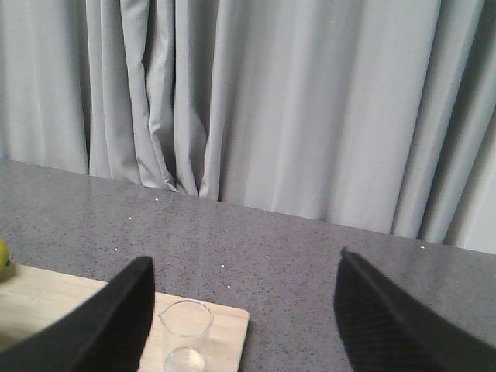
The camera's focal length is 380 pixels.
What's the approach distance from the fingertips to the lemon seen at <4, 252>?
29.8 cm.
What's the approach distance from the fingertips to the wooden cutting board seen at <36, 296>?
27.0 cm.
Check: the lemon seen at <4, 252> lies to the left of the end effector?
Yes.
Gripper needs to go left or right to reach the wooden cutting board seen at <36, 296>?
Left.
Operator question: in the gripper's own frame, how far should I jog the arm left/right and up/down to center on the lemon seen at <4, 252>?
28.8 cm left; 17.1 cm down.
